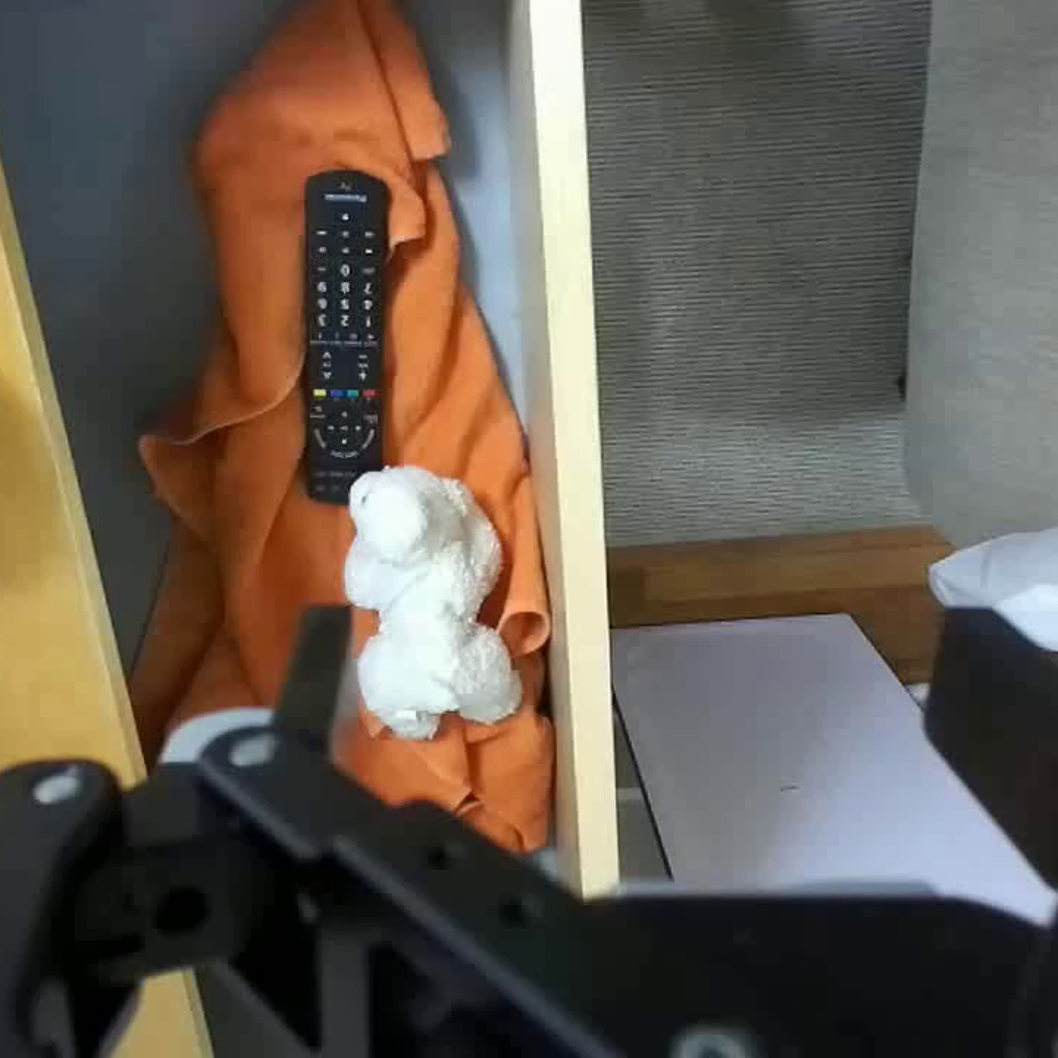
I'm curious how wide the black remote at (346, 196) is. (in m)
0.049 m
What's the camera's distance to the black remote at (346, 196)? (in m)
0.661 m
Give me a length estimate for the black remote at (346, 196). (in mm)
211 mm
